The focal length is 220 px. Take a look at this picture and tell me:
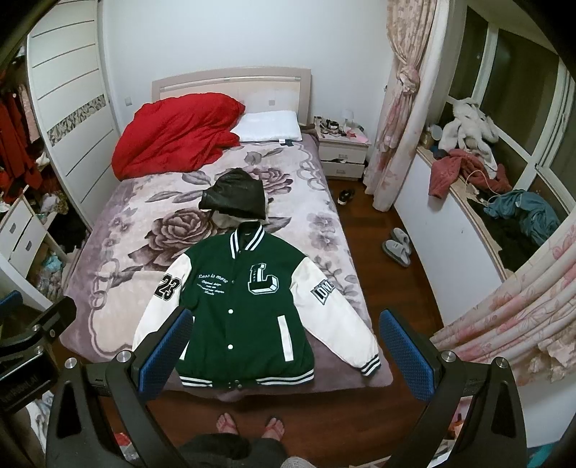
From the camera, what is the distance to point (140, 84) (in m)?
1.190

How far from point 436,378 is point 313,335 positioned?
69.9cm

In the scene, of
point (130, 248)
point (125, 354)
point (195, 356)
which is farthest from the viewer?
point (130, 248)

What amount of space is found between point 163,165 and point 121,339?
1.070 m

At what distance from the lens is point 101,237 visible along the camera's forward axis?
875 millimetres

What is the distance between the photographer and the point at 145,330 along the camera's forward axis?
2.068 ft

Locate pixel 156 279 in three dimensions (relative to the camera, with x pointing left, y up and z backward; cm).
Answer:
(54.9, -14.1, -76.8)

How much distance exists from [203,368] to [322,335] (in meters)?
0.417

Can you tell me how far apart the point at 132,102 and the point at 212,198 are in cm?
163.0

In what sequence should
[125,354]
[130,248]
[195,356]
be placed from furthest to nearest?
[130,248], [195,356], [125,354]

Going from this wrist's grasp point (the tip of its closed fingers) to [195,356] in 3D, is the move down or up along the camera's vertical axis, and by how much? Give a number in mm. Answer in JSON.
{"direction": "down", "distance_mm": 326}

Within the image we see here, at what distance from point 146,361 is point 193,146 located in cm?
145.4

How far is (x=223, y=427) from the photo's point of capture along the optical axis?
0.766m

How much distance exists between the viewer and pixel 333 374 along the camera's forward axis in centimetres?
65.3

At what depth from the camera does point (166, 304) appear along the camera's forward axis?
0.699 m

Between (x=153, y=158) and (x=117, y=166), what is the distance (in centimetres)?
29.4

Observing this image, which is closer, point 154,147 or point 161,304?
point 161,304

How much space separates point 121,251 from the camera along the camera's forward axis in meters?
0.836

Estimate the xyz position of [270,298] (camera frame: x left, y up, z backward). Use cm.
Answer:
(7.4, -18.7, -75.0)

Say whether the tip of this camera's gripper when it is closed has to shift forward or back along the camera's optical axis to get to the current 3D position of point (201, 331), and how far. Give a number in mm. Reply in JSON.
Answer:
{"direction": "forward", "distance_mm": 528}

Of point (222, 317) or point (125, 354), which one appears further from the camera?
point (222, 317)

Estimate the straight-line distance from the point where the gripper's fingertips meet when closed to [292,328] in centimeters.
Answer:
60.5

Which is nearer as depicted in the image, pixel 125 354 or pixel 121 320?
pixel 125 354

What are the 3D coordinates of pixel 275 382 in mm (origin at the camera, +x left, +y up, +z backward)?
(52, -442, -613)

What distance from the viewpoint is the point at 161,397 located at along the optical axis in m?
0.816

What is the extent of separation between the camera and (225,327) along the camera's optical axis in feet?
2.219

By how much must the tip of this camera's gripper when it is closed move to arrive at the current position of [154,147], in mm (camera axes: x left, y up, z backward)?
(900, 678, -1011)
